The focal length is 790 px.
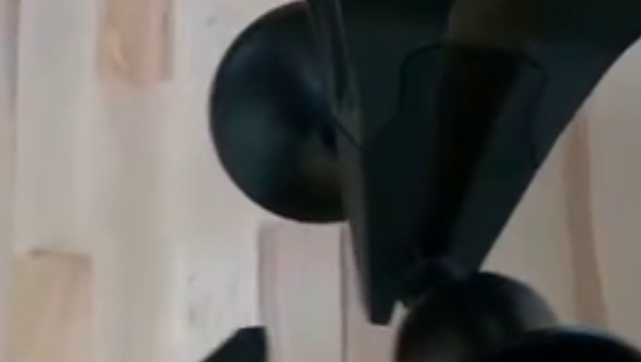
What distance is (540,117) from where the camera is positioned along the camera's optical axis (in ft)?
0.427

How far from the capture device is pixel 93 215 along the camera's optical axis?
1.394 ft

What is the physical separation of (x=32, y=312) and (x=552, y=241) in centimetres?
27.7

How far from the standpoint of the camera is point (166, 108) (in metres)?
0.433

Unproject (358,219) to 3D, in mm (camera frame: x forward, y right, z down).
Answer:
(139, 7, 7)

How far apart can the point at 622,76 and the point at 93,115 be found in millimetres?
286

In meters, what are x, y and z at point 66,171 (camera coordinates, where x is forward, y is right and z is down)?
(0.430, -0.138, -0.005)

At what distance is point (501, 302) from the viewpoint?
0.110 m

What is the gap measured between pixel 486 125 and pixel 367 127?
0.021 metres

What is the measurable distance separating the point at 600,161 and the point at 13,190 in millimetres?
315

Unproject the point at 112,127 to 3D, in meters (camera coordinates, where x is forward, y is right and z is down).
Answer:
(0.433, -0.113, -0.028)

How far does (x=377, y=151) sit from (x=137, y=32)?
0.340 meters

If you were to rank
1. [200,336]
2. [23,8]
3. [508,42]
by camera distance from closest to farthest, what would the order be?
1. [508,42]
2. [200,336]
3. [23,8]

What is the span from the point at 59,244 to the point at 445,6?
0.349m

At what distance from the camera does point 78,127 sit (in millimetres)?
434

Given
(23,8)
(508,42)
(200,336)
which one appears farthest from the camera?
(23,8)

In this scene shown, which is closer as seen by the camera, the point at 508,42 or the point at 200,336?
the point at 508,42

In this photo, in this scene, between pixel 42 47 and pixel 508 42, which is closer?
pixel 508 42

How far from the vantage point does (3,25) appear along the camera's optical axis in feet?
1.460

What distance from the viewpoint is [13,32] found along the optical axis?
44.4 centimetres

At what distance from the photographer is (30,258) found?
0.422m

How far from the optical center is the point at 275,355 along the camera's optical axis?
1.339 ft
